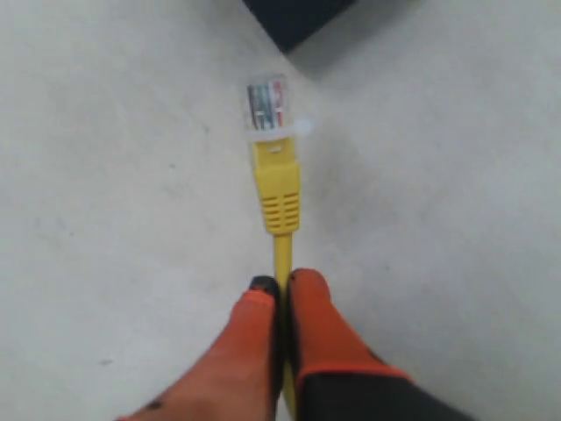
When the point at column 370, row 399 and the point at column 145, row 42 are compared by camera distance, the farther is the point at column 145, row 42.
Measured from the camera, the point at column 67, row 23 is 14 cm away.
The point at column 125, row 346 sits 17 cm from the camera.
Relative to the camera, the point at column 549, row 239 sits at a depth of 16 cm.
From where the picture was taken, the point at column 24, row 113 is about 15 cm away.
The point at column 136, row 97 is at a depth of 15 cm.
The estimated distance from the point at column 145, row 42 to the point at column 370, row 399 is 13 cm.
